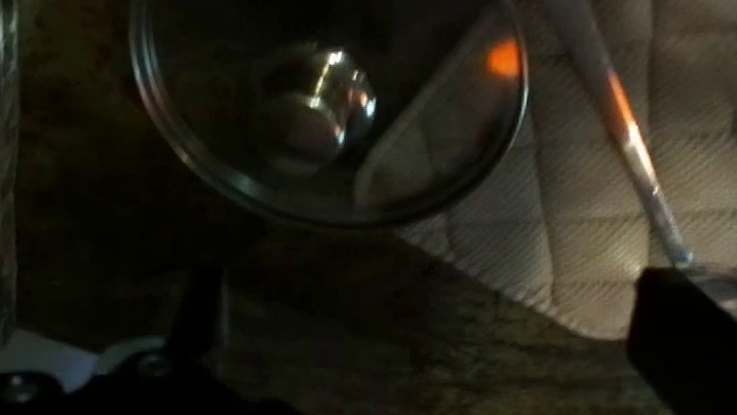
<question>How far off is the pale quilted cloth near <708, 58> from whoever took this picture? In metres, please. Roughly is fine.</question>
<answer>It's 0.33 metres away.</answer>
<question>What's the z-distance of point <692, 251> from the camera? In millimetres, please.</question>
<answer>That's 409 millimetres.</answer>
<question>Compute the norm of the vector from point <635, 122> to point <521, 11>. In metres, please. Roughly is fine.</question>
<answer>Best guess: 0.08 metres.</answer>
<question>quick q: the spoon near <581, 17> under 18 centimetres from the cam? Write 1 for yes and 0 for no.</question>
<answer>0</answer>
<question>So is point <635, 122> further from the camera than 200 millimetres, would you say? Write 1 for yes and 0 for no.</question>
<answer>1</answer>
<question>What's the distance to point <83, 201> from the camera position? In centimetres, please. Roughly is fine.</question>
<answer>Approximately 46 centimetres.</answer>
